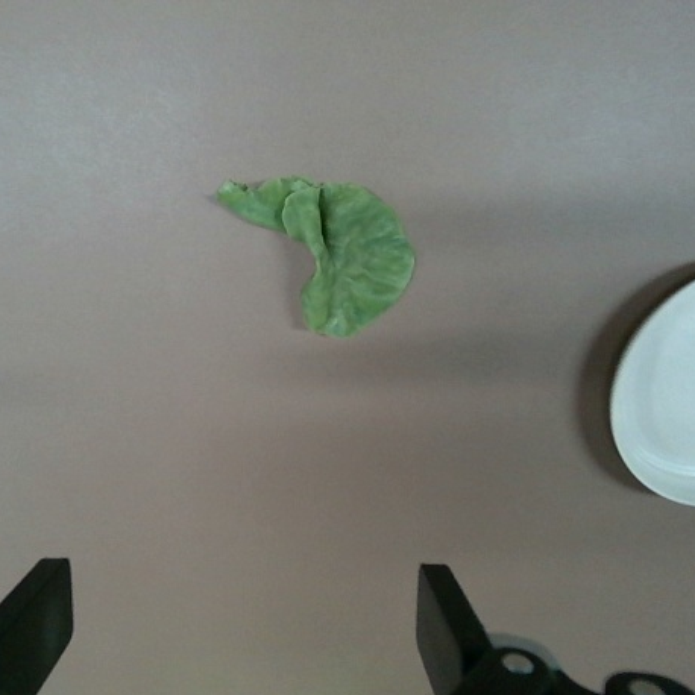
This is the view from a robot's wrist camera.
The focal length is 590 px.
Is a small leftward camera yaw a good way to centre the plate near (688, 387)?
No
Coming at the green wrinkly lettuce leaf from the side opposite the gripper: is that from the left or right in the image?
Right
